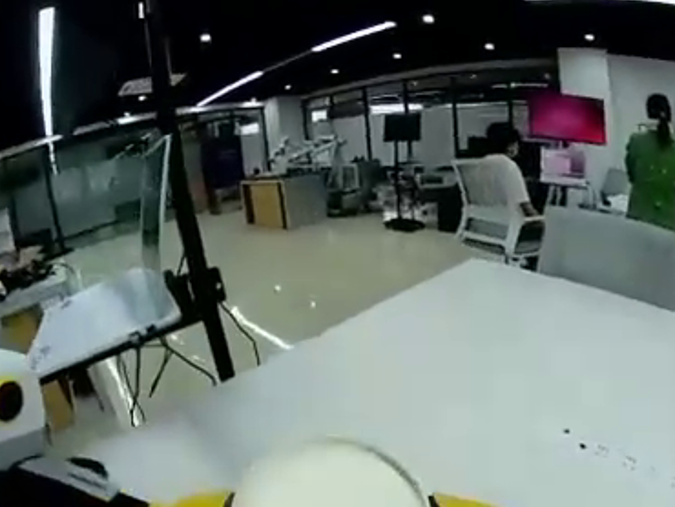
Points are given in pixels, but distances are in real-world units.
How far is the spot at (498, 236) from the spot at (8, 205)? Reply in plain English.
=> As the crow flies, the spot at (498, 236) to the spot at (8, 205) is 612.3 cm.
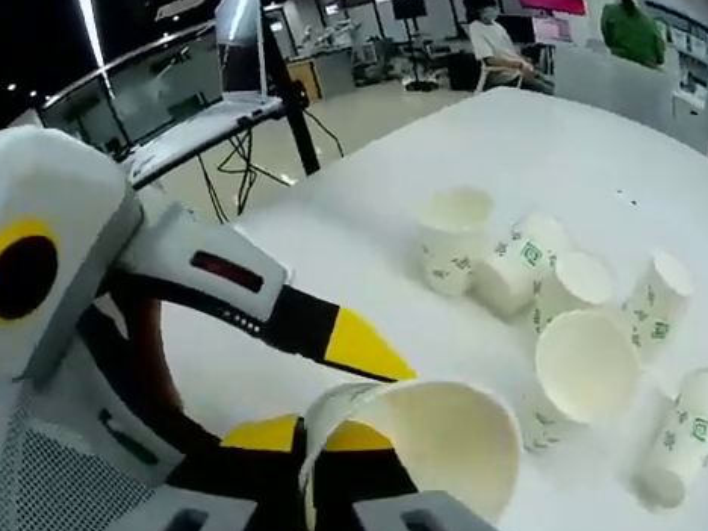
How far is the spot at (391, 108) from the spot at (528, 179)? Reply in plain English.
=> As the crow flies, the spot at (391, 108) to the spot at (528, 179) is 333.6 cm.
